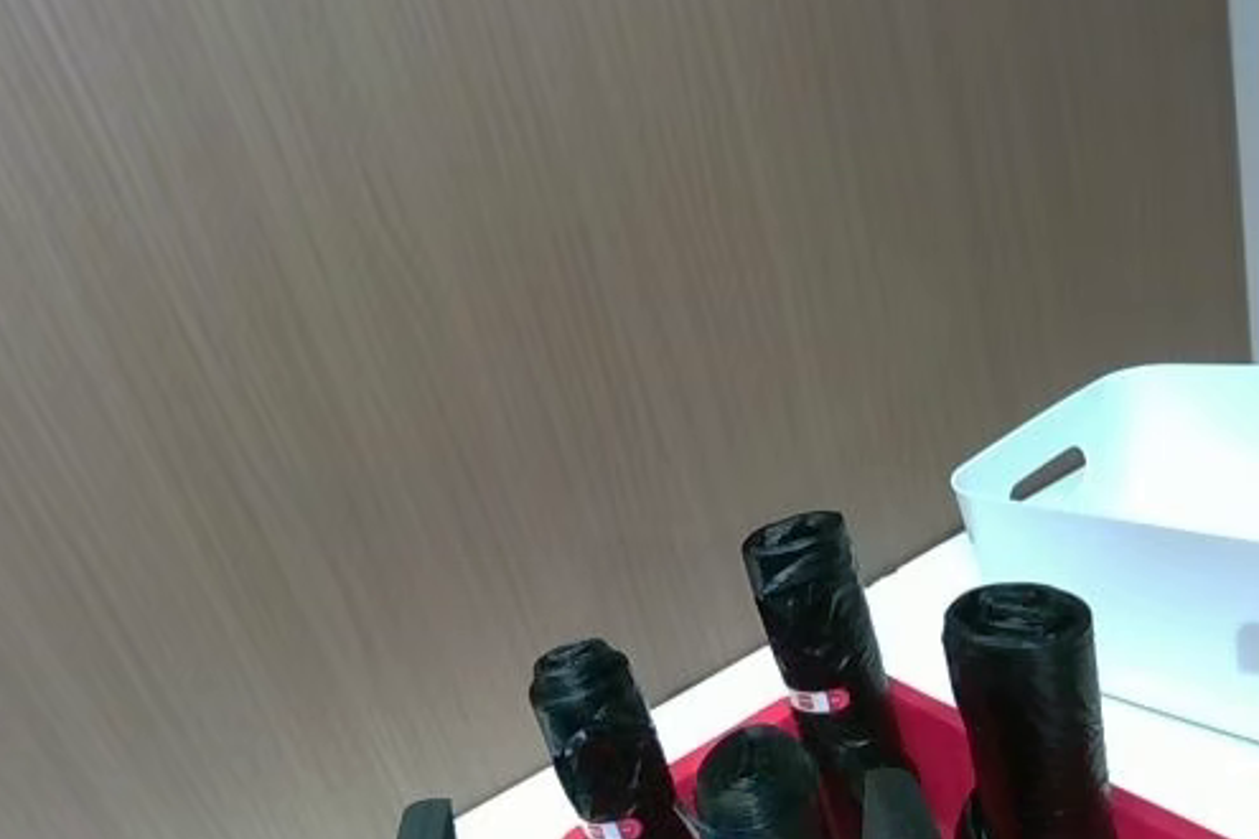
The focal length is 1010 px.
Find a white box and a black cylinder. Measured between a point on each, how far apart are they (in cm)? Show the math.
White box: at (1252, 458), depth: about 59.6 cm
Black cylinder: at (1018, 641), depth: about 32.0 cm
Offset across the image: about 26.0 cm
Depth offset = 59.6 - 32.0 = 27.6 cm
Total distance = sqrt(offset across the image^2 + depth offset^2) = sqrt(26.0^2 + 27.6^2) = 37.9 cm
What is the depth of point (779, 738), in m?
0.305
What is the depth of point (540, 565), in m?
0.599
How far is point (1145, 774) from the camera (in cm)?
47.1
